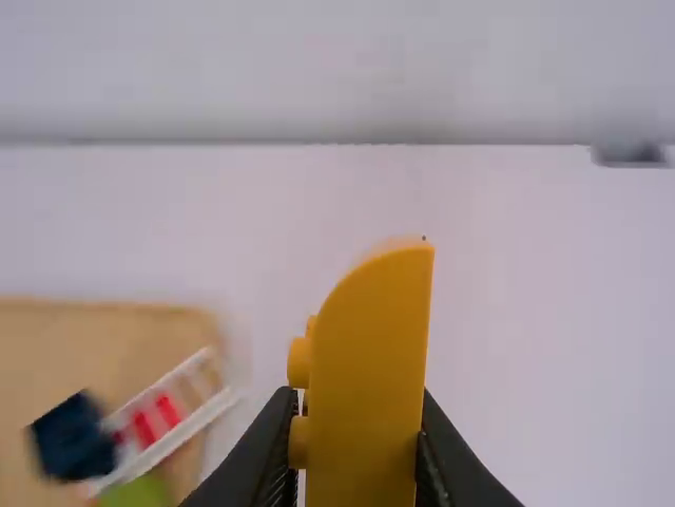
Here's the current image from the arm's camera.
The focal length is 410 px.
What is the Euclidean distance between the point at (82, 351) and the point at (335, 375), in cm? Approx. 30.6 cm.
What is the Euclidean distance between the curved block at (374, 370) and the point at (303, 219), in cm? Approx. 30.3 cm.
What is the Euclidean distance between the point at (171, 389) and the point at (436, 110), in cm? Approx. 33.5 cm.
